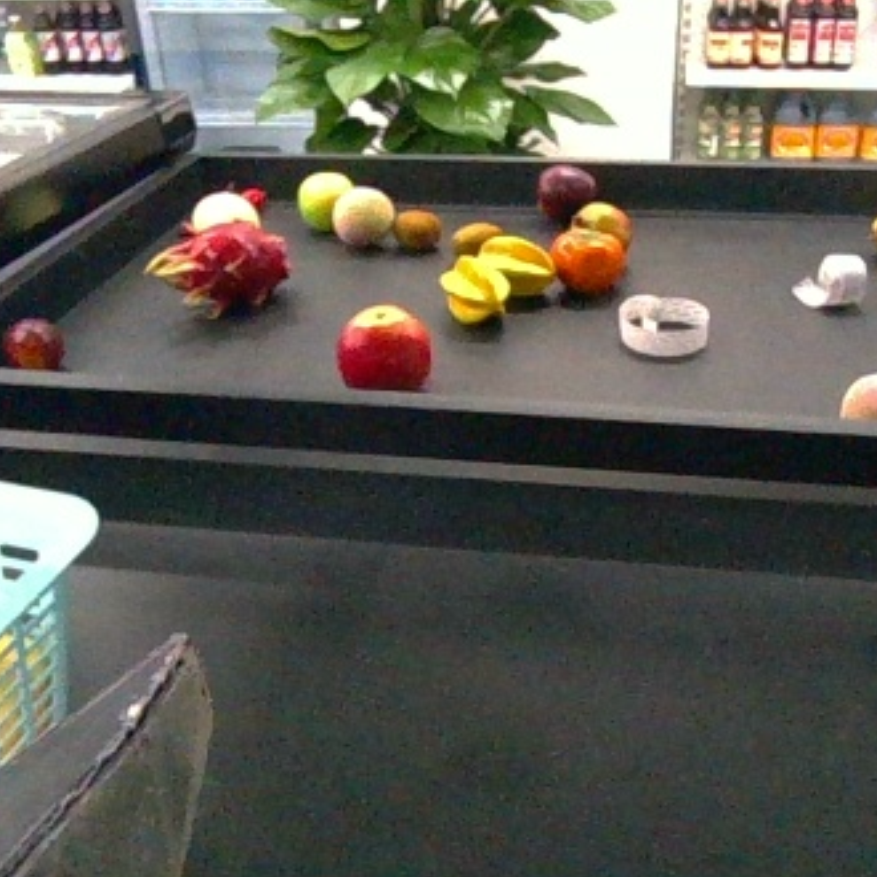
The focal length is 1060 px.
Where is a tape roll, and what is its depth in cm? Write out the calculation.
Pixel: (660, 325)
Endpoints: (620, 326), (708, 326)
Apparent size = 708 − 620 = 88 px
True size ≈ 9.4 cm
Distance = focal length × true size / apparent size = 1060 × 9.4 / 88 = 113.2 cm
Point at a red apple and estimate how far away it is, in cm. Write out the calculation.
Pixel: (381, 344)
Endpoints: (338, 346), (429, 346)
Apparent size = 429 − 338 = 91 px
True size ≈ 8.9 cm
Distance = focal length × true size / apparent size = 1060 × 8.9 / 91 = 103.7 cm
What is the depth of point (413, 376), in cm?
104.7
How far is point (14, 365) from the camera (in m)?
1.094
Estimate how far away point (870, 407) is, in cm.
95.3
